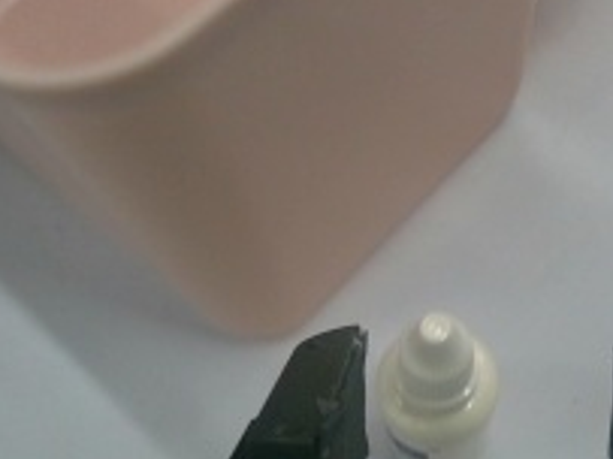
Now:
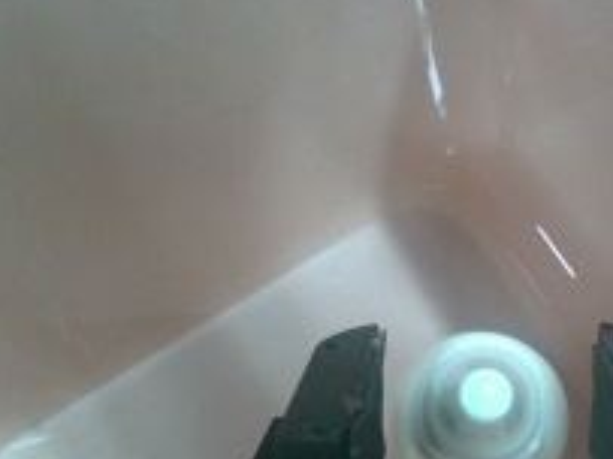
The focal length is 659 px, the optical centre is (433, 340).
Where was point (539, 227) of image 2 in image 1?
out of view
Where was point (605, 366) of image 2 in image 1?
on the gripper
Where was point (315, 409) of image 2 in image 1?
on the gripper
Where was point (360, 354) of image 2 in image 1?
on the gripper
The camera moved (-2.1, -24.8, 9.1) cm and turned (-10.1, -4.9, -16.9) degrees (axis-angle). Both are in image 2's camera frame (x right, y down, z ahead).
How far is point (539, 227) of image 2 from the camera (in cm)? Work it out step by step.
Same point in image 1: out of view, so can't triangulate
Estimated depth ≈ 16.9 cm
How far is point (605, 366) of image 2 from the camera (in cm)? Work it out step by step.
Same point in image 1: it moves with the camera, so can't triangulate
Estimated depth ≈ 9.7 cm
